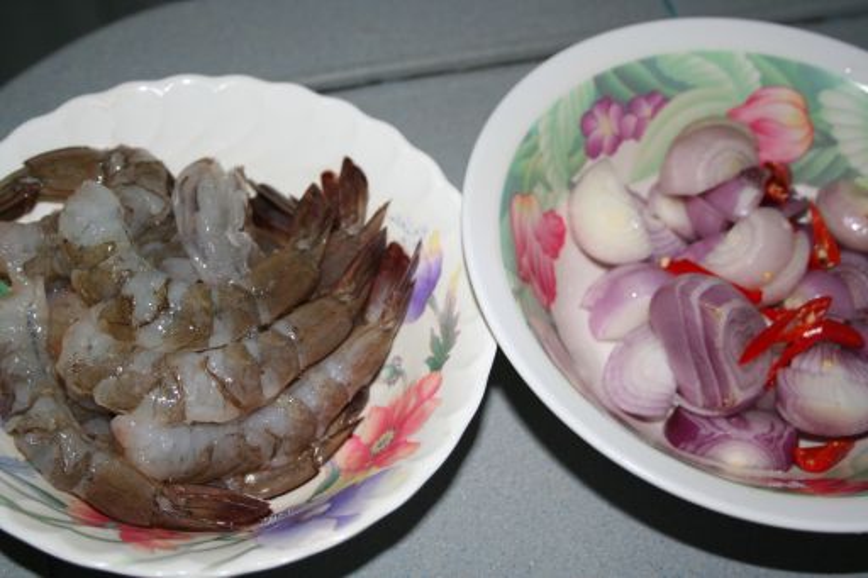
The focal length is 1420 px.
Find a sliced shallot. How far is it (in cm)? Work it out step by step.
Position in the image: (709, 343)
Opposite edges: (682, 275), (736, 411)
Apparent size = sqrt((736 - 682)^2 + (411 - 275)^2) = 146 px
True size ≈ 4.5 cm
Depth = focal length * true size / apparent size = 1420 * 4.5 / 146 = 43.8 cm
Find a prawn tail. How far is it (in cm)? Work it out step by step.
Position in the image: (163, 499)
Opposite edges: (75, 485), (265, 516)
Apparent size = sqrt((265 - 75)^2 + (516 - 485)^2) = 193 px
True size ≈ 5.5 cm
Depth = focal length * true size / apparent size = 1420 * 5.5 / 193 = 40.5 cm
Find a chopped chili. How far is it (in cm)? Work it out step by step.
Position in the image: (699, 268)
Opposite edges: (665, 260), (762, 297)
Apparent size = sqrt((762 - 665)^2 + (297 - 260)^2) = 104 px
True size ≈ 3.5 cm
Depth = focal length * true size / apparent size = 1420 * 3.5 / 104 = 47.8 cm
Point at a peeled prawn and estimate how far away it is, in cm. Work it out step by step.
Position in the image: (285, 411)
Opposite edges: (160, 478), (411, 292)
Apparent size = sqrt((411 - 160)^2 + (478 - 292)^2) = 312 px
True size ≈ 9.4 cm
Depth = focal length * true size / apparent size = 1420 * 9.4 / 312 = 42.8 cm
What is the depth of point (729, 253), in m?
0.47
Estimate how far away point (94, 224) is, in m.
0.43
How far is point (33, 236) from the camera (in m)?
0.44
